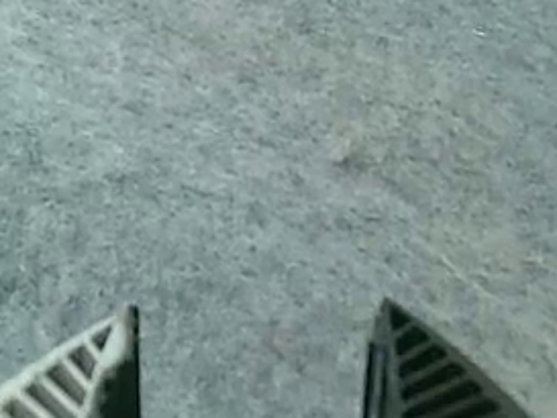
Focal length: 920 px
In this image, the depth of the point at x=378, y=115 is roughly 27 centimetres.
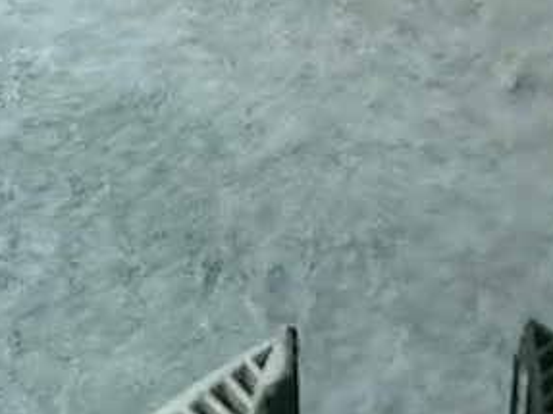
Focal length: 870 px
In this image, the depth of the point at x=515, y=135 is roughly 23 centimetres.
